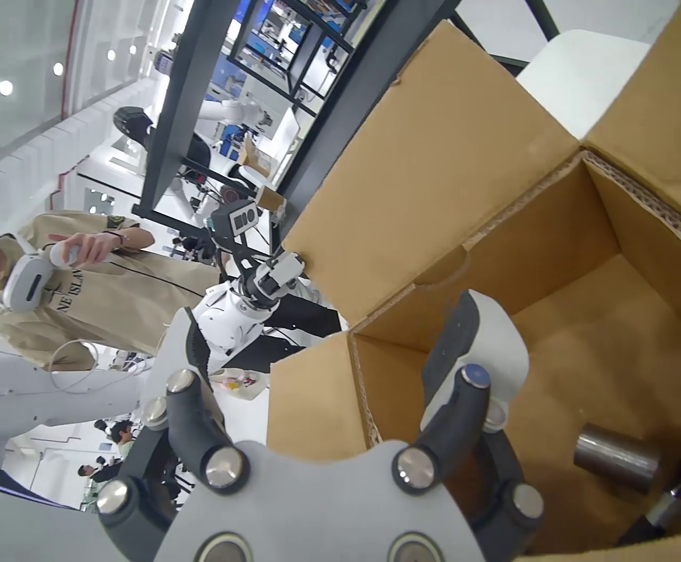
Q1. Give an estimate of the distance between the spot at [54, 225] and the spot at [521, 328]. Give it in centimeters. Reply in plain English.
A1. The direct distance between the spot at [54, 225] and the spot at [521, 328] works out to 103.2 centimeters.

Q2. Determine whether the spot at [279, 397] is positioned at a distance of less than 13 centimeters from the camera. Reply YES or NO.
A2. NO

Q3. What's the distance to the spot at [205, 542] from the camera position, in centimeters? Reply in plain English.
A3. In camera coordinates, the spot at [205, 542] has a depth of 4.7 centimeters.

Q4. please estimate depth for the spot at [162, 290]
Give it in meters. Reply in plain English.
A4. Seen from the camera, the spot at [162, 290] lies at a depth of 0.729 meters.

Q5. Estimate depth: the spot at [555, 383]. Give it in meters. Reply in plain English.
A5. The camera is separated from the spot at [555, 383] by 0.237 meters.

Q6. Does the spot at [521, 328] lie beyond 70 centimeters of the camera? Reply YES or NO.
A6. NO

